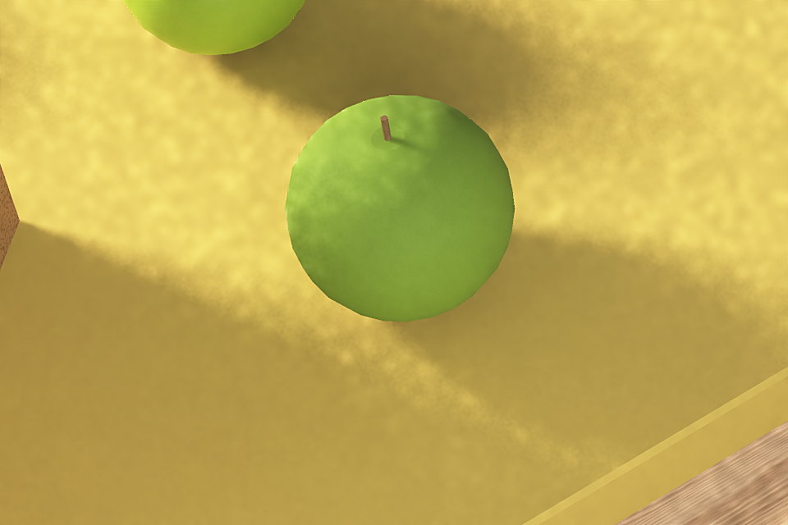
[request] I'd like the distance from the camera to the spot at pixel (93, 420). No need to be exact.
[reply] Approximately 969 mm.
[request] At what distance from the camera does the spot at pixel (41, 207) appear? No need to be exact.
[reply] Approximately 1035 mm.
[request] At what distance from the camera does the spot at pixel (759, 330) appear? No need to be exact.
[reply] Approximately 960 mm.
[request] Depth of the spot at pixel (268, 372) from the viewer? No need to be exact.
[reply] Approximately 973 mm.
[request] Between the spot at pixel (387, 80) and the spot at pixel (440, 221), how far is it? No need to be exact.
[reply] Approximately 140 mm.
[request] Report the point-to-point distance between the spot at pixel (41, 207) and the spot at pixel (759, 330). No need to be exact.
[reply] Approximately 273 mm.
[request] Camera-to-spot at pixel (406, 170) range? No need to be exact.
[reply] Approximately 930 mm.
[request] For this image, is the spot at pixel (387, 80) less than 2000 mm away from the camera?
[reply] Yes.
